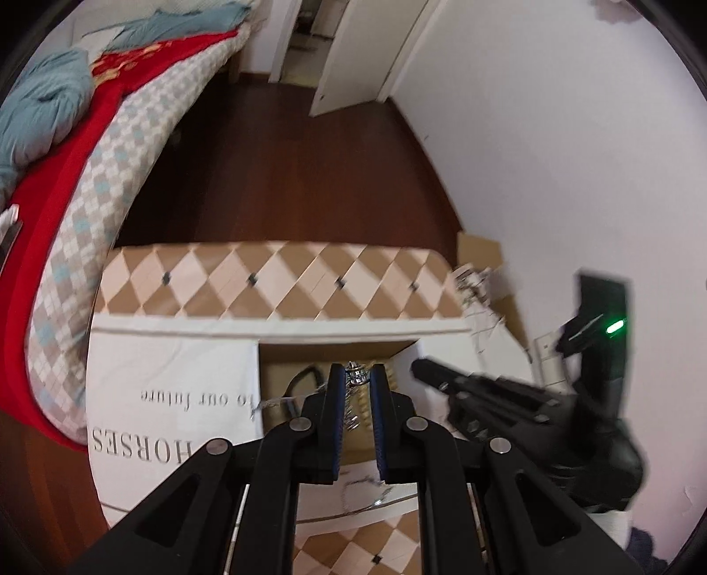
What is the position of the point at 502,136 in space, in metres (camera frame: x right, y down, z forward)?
(0.627, -0.693, 0.874)

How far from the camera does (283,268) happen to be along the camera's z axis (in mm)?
360

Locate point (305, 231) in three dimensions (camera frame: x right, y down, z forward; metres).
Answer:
(-0.183, -0.254, 0.973)

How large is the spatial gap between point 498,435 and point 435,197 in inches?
56.30

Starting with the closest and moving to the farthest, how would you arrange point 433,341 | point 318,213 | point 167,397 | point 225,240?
point 167,397, point 433,341, point 225,240, point 318,213

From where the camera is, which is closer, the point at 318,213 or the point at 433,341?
the point at 433,341

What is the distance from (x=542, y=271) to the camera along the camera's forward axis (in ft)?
2.579

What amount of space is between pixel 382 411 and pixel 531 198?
105.0 centimetres

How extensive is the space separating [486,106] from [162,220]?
1.461m

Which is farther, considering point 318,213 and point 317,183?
point 317,183

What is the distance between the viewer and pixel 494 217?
0.989 metres

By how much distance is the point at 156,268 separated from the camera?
0.963 feet

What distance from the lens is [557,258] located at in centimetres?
72.2

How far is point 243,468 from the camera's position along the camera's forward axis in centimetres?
6.1

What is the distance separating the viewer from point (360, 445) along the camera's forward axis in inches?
11.53

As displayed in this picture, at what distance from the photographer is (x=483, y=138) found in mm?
977

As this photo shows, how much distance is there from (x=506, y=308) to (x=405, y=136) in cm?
134.3

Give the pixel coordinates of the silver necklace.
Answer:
[354,376]
